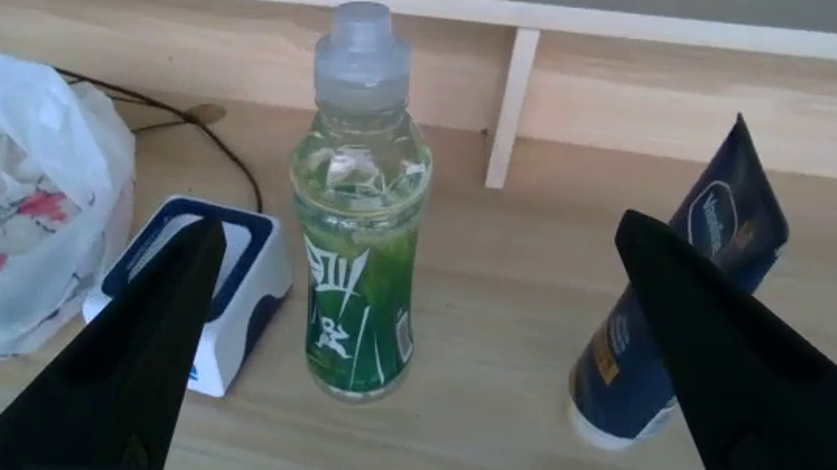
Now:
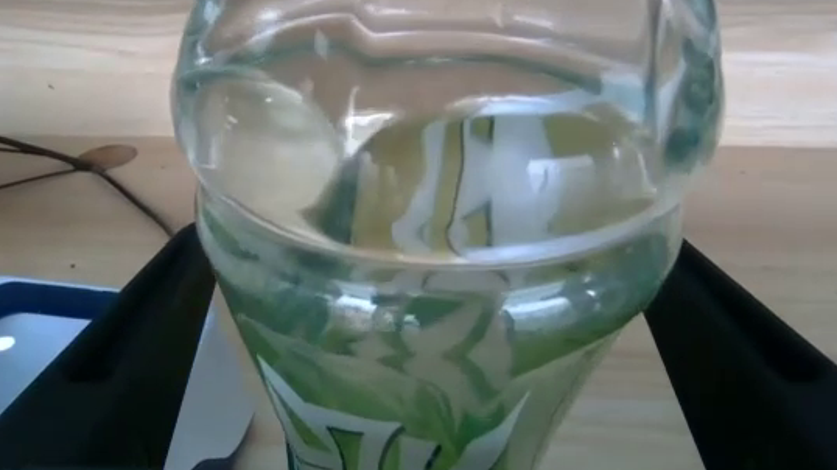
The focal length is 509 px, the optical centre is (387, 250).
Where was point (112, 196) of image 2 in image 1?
[210, 144]
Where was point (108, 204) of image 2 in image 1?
[208, 150]
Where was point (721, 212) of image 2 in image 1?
[615, 201]
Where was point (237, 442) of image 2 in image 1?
[282, 292]
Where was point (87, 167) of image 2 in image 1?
[193, 120]
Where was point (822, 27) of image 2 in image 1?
[719, 75]
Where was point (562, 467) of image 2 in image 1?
[448, 328]
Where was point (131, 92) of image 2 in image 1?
[224, 68]
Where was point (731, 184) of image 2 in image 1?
[636, 182]
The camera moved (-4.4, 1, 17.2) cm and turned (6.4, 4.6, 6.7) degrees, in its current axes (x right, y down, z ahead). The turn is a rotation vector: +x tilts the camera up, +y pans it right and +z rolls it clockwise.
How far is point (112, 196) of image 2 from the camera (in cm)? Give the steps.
In image 1: (210, 144)
Lens distortion: small
Corrected for the turn = (210, 144) rotated by (-6.4, -4.6, -6.7) degrees = (158, 224)
Disparity in x = 158 − 112 = 46 px
Pixels from centre = 158 − 387 = -229 px
Depth = (focal length × move right − pixels from centre × move ahead) ÷ disparity = (509 × (-4.4) − (-229) × 17.2) ÷ 46 = (-2239.6 − (-3938.8)) ÷ 46 = 1699.2 ÷ 46 = 36.9 cm
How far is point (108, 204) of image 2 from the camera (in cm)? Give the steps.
In image 1: (208, 150)
Lens distortion: small
Corrected for the turn = (208, 150) rotated by (-6.4, -4.6, -6.7) degrees = (156, 230)
Disparity in x = 156 − 108 = 48 px
Pixels from centre = 156 − 387 = -231 px
Depth = (focal length × move right − pixels from centre × move ahead) ÷ disparity = (509 × (-4.4) − (-231) × 17.2) ÷ 48 = (-2239.6 − (-3973.2)) ÷ 48 = 1733.6 ÷ 48 = 36.1 cm
